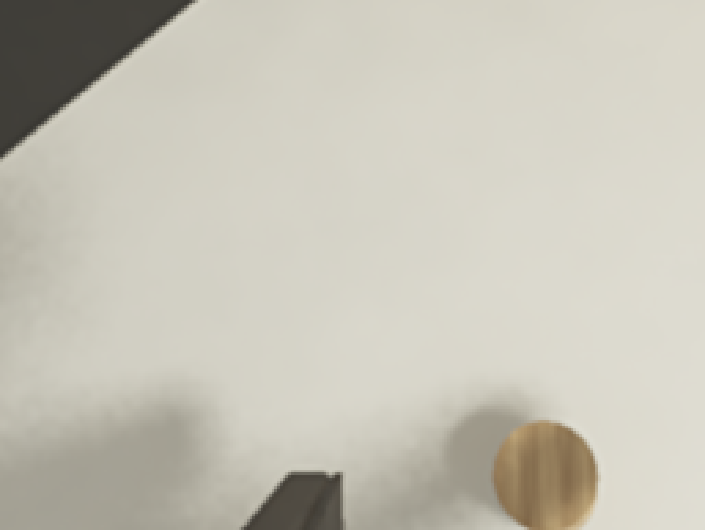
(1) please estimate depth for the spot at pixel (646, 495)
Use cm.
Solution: Depth: 24.8 cm.
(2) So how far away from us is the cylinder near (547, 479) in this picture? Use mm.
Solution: 224 mm.
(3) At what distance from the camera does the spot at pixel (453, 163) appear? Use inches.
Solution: About 11.9 in.
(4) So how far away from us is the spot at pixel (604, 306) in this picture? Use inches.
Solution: The camera is 10.6 in from the spot at pixel (604, 306).
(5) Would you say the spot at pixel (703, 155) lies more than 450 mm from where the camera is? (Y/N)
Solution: N
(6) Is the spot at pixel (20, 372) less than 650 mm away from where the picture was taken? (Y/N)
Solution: Y
